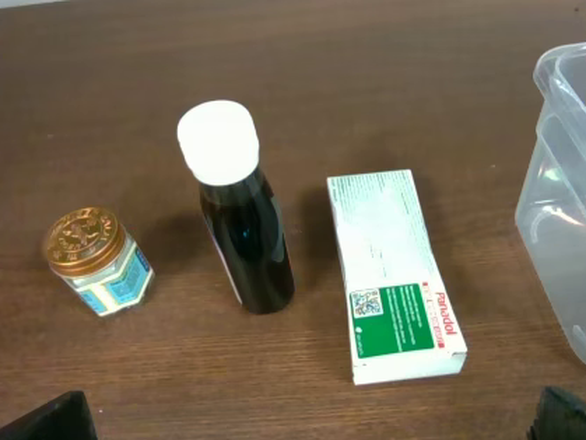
Q1. In an unmirrored copy of the camera image, which side of the small jar at [94, 254] would the white cap at [214, 131] appear on: right or left?
a. right b. left
A1. a

Q2. If I flick the white-and-green carton at [407, 342] sideways toward whichever left-or-right border of the image is farthest, does it go left or right?
a. right b. left
A2. b

Q3. In a pixel editor, which arrow, left or right, would you hold to drag a marker placed on the white cap at [214, 131] over to the small jar at [94, 254]?
a. right b. left
A3. b

Q4. Which thirds line could the white-and-green carton at [407, 342] reach without crossing the centre of the frame: right or left?
a. right b. left
A4. a

